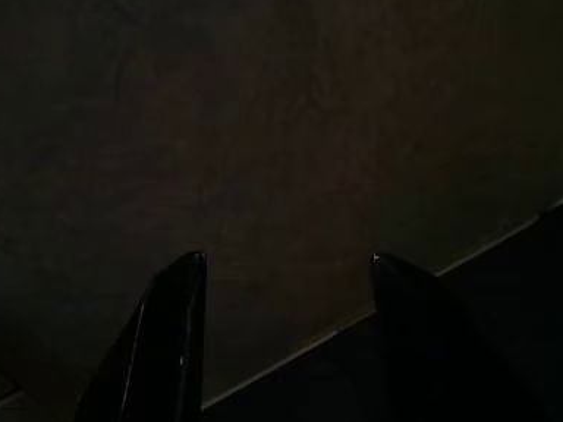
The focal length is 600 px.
- Between the surface at <480, 43> and the surface at <409, 214>, which is at greater depth?
- It would be the surface at <409, 214>.
- Which lies at a shorter distance from the camera: the surface at <100, 198> or the surface at <487, 135>?
- The surface at <100, 198>.
- Need depth of the surface at <443, 112> from the camera.
- It's roughly 55.6 cm from the lens.
- Depth reading at the surface at <175, 191>?
- It's 44.4 cm away.
